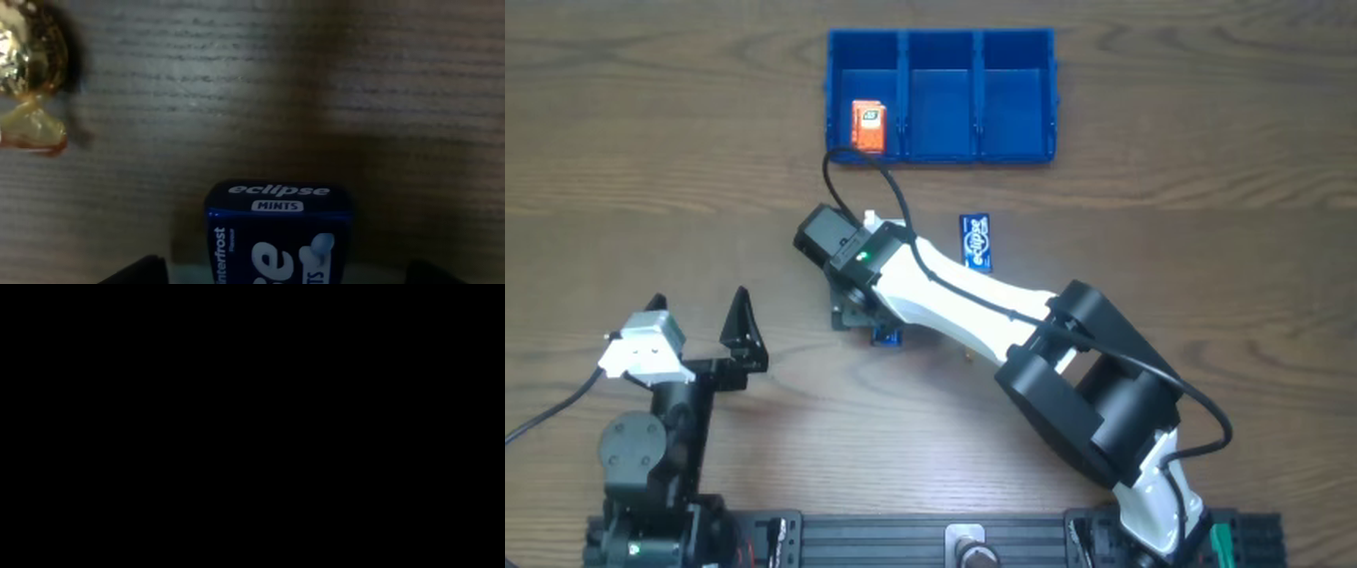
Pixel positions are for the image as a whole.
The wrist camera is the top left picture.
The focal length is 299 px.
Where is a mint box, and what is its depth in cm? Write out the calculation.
Pixel: (278, 246)
Opposite edges: (209, 253), (346, 253)
Apparent size = 346 - 209 = 137 px
Physical size ≈ 3.5 cm
Depth = focal length · physical size / apparent size = 299 · 3.5 / 137 = 7.6 cm
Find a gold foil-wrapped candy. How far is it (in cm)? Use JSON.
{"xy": [27, 55], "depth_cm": 7.2}
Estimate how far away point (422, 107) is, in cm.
8.6
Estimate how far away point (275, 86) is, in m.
0.085
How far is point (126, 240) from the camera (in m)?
0.100
